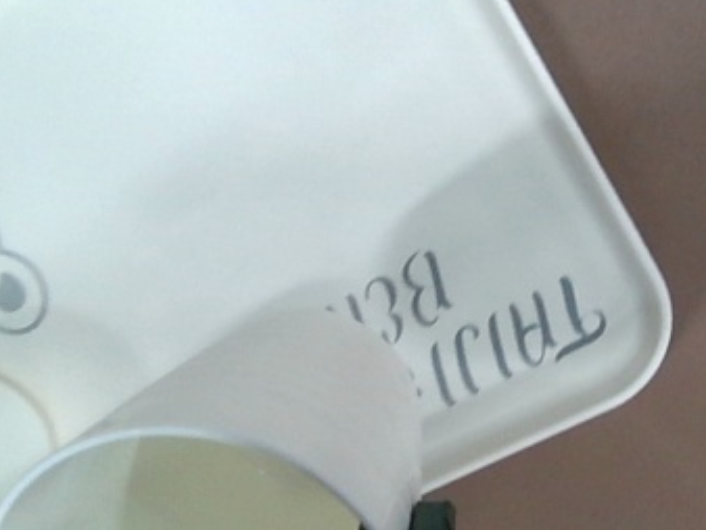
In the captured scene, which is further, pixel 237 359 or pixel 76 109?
pixel 76 109

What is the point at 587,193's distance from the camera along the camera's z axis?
0.800 feet

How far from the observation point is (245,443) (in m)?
0.144

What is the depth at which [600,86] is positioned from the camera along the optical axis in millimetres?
237

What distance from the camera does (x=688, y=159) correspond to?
0.236m

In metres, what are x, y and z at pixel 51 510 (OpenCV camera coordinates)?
(-0.059, 0.049, 0.170)

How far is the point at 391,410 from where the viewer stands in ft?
0.657

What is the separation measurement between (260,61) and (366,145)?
4.2 cm

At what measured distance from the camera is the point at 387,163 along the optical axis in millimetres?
258

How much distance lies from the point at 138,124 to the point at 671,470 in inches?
8.42

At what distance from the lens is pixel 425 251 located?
26.3 centimetres

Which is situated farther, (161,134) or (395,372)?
(161,134)

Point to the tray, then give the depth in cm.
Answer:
(249,59), 25.8 cm

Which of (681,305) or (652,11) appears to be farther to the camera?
(681,305)

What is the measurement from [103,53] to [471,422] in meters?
0.171

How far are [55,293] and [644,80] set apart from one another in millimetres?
214

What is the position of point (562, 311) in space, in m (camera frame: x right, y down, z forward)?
(0.068, 0.015, 0.258)

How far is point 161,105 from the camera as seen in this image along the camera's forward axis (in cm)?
27.0
